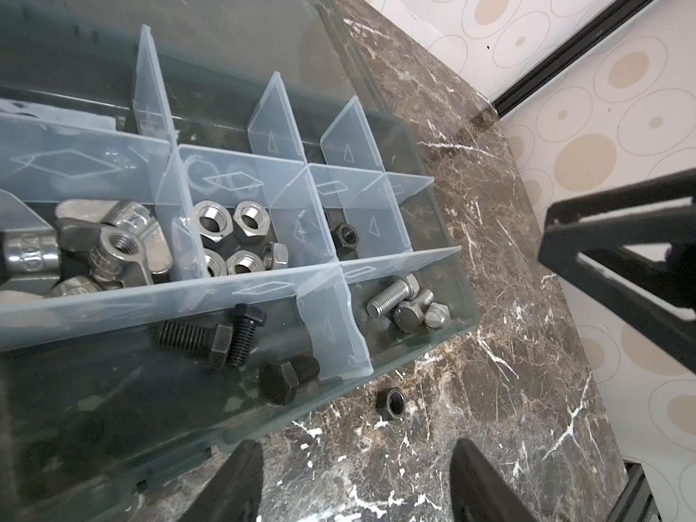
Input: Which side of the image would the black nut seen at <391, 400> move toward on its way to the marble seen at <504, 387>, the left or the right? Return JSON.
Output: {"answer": "right"}
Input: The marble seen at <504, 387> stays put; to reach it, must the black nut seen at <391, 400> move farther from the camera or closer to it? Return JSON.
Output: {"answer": "farther"}
